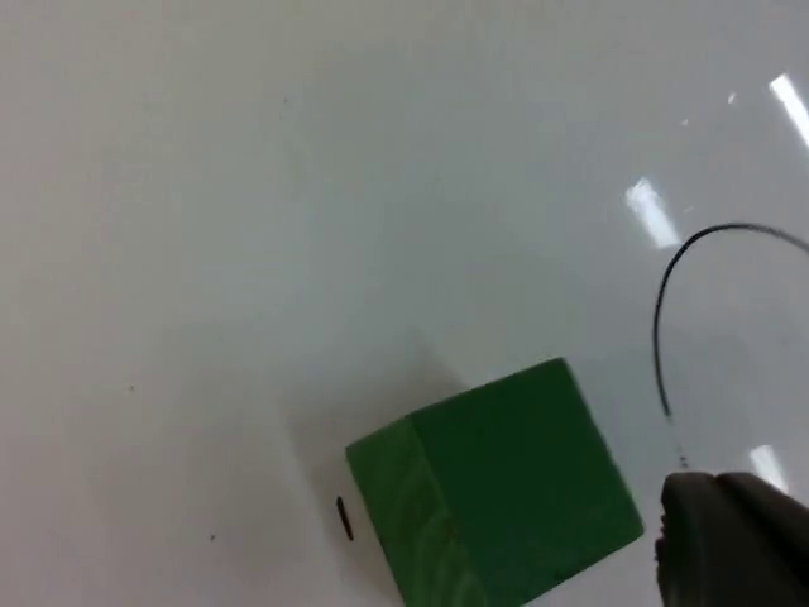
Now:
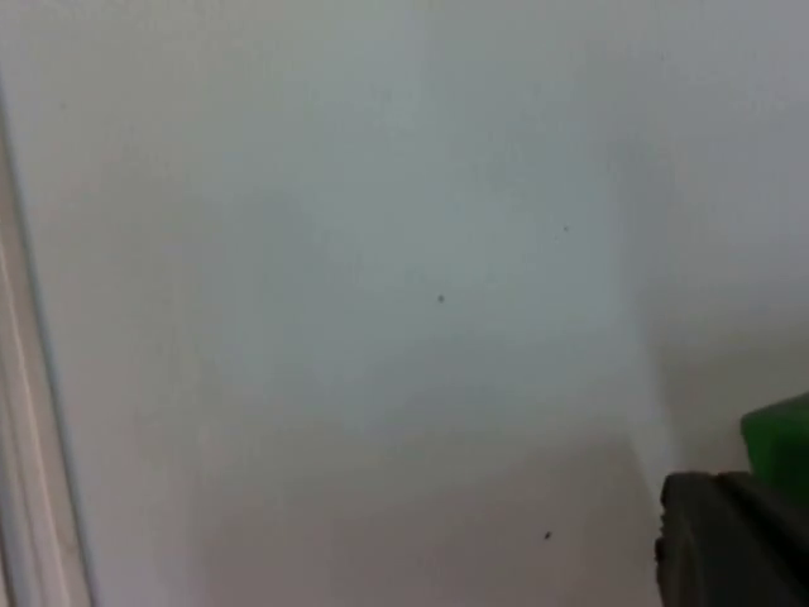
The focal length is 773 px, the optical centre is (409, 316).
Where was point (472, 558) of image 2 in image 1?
[173, 546]
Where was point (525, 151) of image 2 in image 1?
[209, 282]
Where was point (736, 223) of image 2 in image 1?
[355, 320]
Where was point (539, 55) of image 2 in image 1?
[218, 222]
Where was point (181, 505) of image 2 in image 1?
out of view
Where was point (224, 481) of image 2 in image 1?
out of view
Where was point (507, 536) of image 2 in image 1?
[199, 530]
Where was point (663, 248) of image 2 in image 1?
[306, 338]
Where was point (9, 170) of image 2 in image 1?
out of view
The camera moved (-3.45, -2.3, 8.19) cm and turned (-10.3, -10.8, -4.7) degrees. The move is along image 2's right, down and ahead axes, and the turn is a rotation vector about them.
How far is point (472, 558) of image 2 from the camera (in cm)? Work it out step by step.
In image 1: (173, 546)
Lens distortion: small
Without the rotation = (173, 546) rotated by (10.3, 10.8, 4.7) degrees = (320, 382)
Shift in y = 382 − 558 = -176 px
Pixels from centre = 382 − 316 = 66 px
Depth = (focal length × move down − pixels from centre × move ahead) / shift = (773 × (-2.3) − 66 × 8.19) / (-176) = (-1777.9 − 540.54) / (-176) = -2318.44 / (-176) = 13.2 cm
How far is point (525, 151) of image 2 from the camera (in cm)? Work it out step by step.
In image 1: (209, 282)
Lens distortion: small
Without the rotation = (209, 282) rotated by (10.3, 10.8, 4.7) degrees = (365, 133)
Shift in x = 365 − 525 = -160 px
Pixels from centre = 365 − 409 = -44 px
Depth = (focal length × move right − pixels from centre × move ahead) / shift = (773 × (-3.45) − (-44) × 8.19) / (-160) = (-2666.85 − (-360.36)) / (-160) = -2306.49 / (-160) = 14.4 cm
